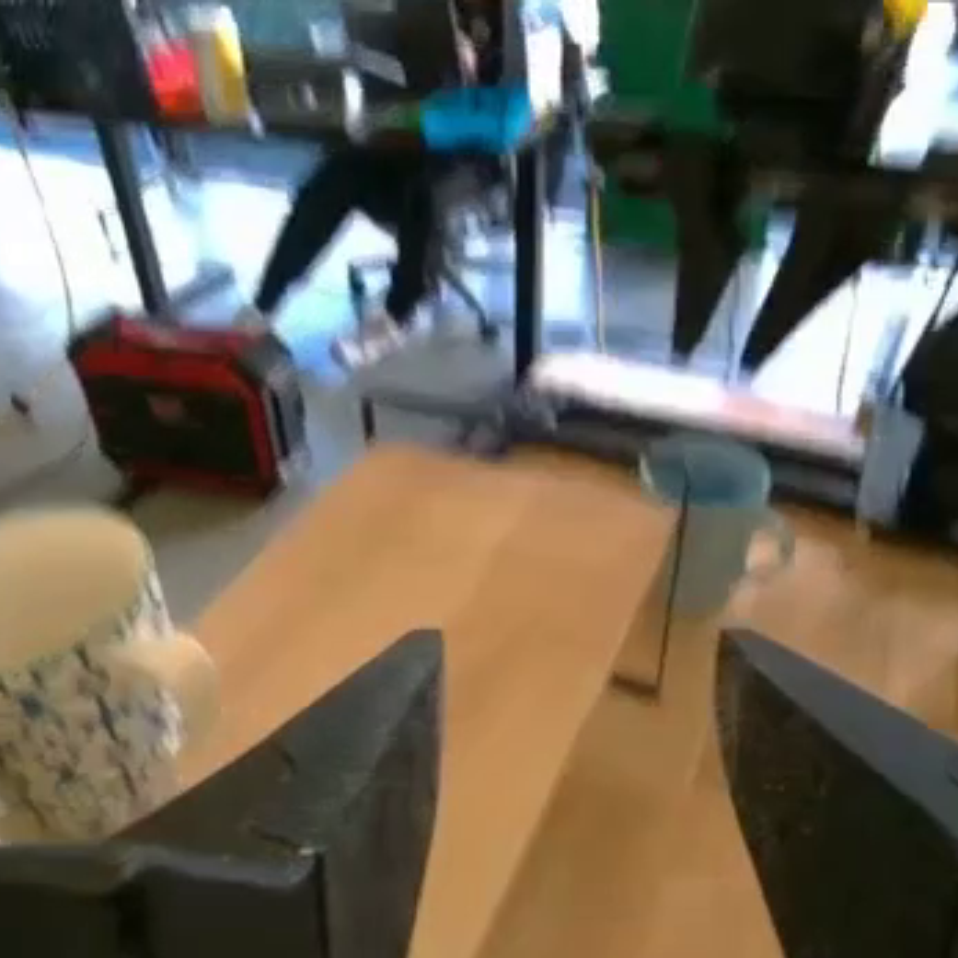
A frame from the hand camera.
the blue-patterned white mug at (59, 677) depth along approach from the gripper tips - 0.145 meters
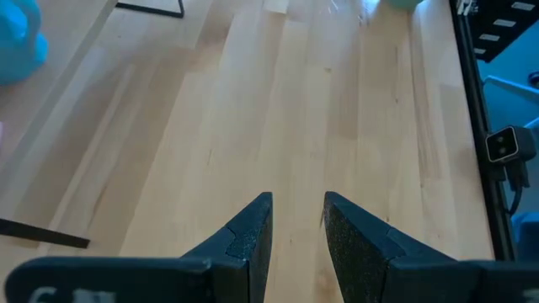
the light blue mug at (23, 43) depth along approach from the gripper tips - 0.143 meters
